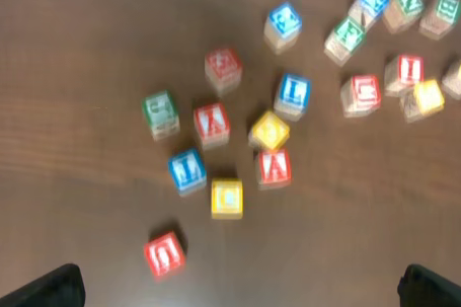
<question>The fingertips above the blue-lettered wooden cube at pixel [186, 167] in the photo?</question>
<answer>no</answer>
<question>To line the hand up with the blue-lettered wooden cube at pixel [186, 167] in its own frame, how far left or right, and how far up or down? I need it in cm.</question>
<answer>5.1 cm left, then 7.0 cm down</answer>
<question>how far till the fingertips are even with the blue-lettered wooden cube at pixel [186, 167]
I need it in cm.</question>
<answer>21.7 cm</answer>
